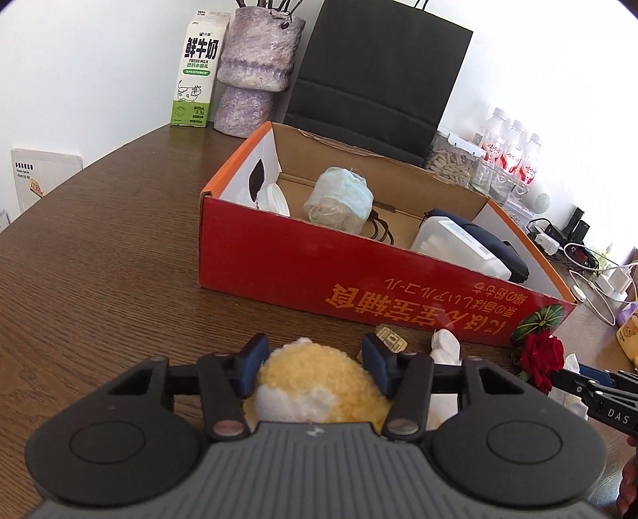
Point (335, 182) closer than 400 mm to the lens? Write 1 for yes and 0 for no. 1
Point (457, 291) or point (502, 123): which one is farther away from the camera? Answer in a sentence. It would be point (502, 123).
Please tell me whether point (73, 320) or point (544, 360) is farther from the camera. Answer in a sentence. The farther one is point (544, 360).
Could you estimate how far point (280, 91) is from the camera? Answer in a sentence. The camera is 460 mm from point (280, 91).
what's the real distance point (280, 91) to point (186, 117)
Tell me briefly. About 187 mm, straight-line.
